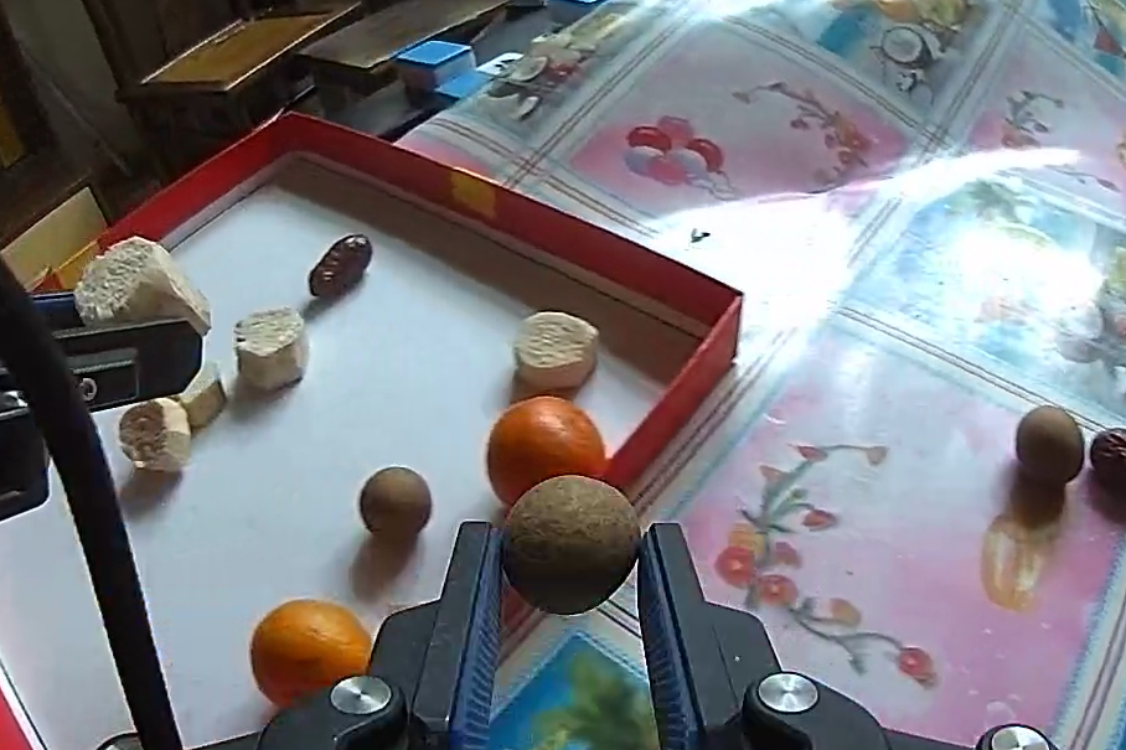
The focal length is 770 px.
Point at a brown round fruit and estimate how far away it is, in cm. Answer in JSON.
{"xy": [572, 543], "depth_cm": 11.4}
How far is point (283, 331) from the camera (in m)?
0.26
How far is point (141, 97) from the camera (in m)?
1.39
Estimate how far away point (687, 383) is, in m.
0.23
